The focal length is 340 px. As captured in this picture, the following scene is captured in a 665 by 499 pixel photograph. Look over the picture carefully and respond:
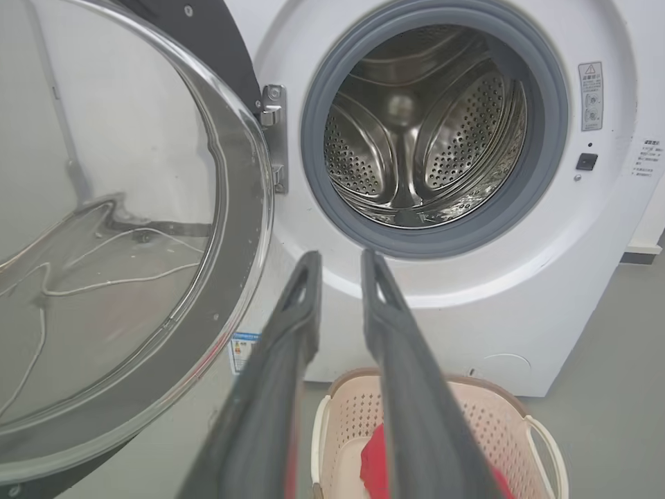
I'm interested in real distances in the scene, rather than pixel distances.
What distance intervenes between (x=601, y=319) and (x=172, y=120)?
1.08 m

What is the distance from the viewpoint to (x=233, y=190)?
0.33 metres

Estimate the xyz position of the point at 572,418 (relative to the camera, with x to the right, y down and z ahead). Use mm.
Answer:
(469, 333, 640)

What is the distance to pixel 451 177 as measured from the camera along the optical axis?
84.7 cm

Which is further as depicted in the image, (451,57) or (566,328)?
(451,57)

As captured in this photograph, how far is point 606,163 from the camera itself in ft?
1.39

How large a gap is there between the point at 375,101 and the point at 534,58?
0.43 meters

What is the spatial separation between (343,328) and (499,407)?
272 millimetres

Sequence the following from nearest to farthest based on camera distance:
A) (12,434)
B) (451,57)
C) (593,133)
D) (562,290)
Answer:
(12,434), (593,133), (562,290), (451,57)

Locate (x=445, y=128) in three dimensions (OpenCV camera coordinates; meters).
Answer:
(0.269, -0.289, 0.794)

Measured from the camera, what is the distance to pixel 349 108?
2.532 ft

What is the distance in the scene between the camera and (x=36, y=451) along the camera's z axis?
244mm

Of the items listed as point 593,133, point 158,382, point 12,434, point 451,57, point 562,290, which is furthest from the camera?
point 451,57

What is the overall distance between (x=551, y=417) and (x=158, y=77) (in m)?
0.82

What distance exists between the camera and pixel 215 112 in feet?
0.90

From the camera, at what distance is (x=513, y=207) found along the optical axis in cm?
47.3

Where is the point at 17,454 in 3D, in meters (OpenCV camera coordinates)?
(-0.221, 0.144, 0.238)

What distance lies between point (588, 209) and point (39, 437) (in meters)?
0.64

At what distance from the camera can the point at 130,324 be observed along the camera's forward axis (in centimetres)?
31.3

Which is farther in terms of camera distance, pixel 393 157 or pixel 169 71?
pixel 393 157

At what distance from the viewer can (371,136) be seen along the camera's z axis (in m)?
0.80

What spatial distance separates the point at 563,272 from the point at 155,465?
2.333 ft

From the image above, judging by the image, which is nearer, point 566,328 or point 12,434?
point 12,434
